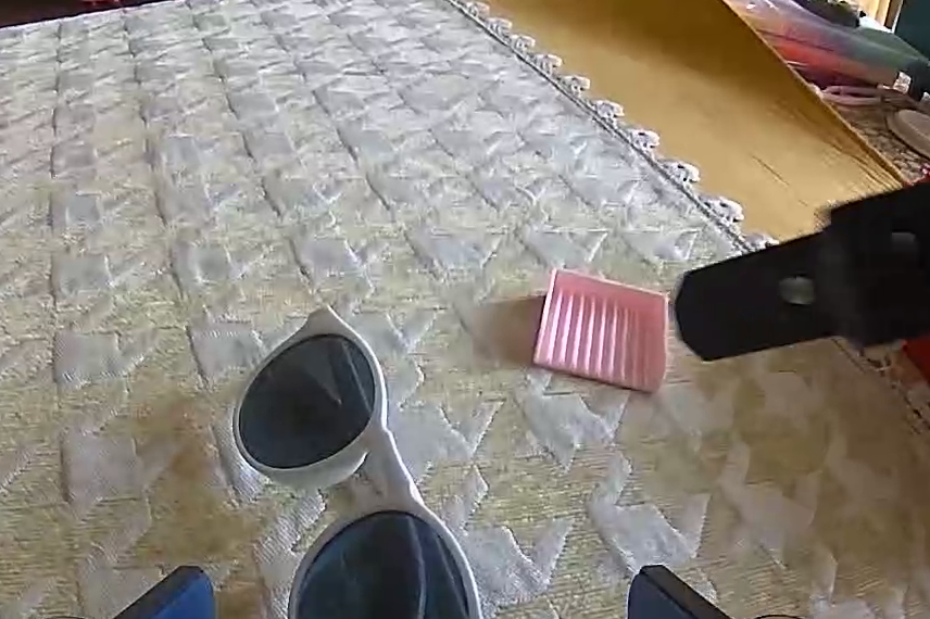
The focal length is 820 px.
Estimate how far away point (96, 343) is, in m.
0.238
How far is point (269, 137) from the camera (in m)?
0.348
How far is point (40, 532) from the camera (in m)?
0.186
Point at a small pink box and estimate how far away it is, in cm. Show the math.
Location: (603, 330)
Edges: (541, 315), (666, 344)
Size in pixels = √((666 - 541)² + (344 - 315)²) = 128 px
Physical size ≈ 4.3 cm
Depth = focal length × physical size / size in pixels = 820 × 4.3 / 128 = 27.5 cm
